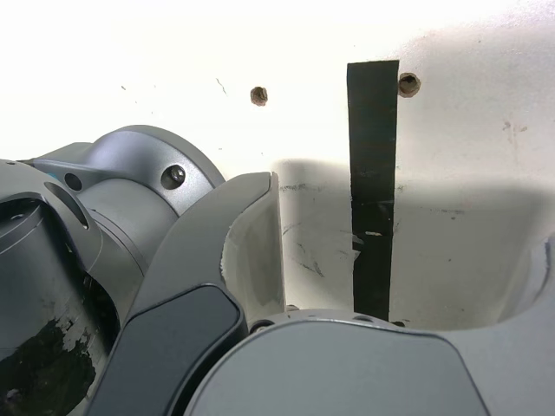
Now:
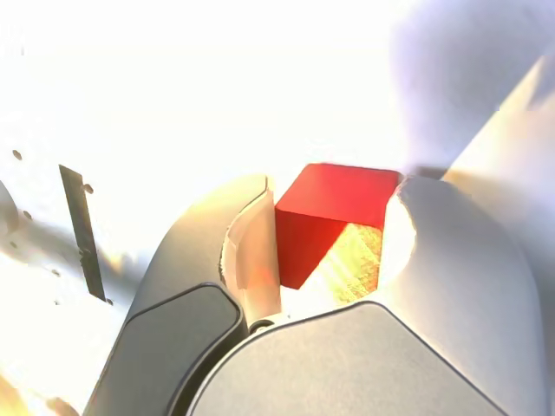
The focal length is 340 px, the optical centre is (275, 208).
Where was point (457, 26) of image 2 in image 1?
out of view
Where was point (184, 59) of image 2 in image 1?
out of view
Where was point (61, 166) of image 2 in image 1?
[350, 64]
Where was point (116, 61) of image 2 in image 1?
out of view
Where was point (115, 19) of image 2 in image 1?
out of view
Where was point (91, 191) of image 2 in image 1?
[410, 92]
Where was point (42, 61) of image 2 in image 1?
out of view
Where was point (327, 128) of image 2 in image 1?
out of view
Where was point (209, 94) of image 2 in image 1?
out of view
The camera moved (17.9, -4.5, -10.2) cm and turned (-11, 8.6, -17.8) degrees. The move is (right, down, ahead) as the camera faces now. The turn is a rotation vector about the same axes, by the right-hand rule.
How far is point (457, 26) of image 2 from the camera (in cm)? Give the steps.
Same point in image 1: out of view, so can't triangulate
Depth: about 10.8 cm
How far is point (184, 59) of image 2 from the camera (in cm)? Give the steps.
Same point in image 1: out of view, so can't triangulate
Depth: about 15.2 cm
